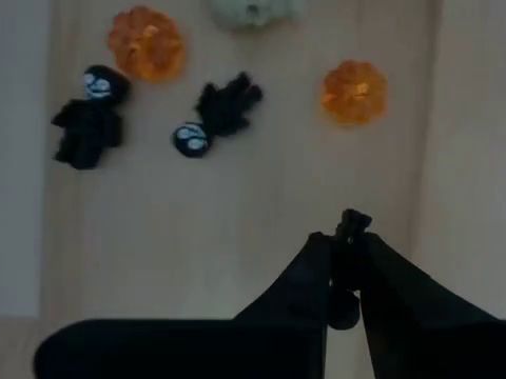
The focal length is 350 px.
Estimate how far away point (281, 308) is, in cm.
6.2
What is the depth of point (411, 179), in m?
0.134
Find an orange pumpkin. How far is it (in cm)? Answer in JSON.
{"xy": [146, 41], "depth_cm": 11.4}
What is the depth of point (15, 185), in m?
0.120
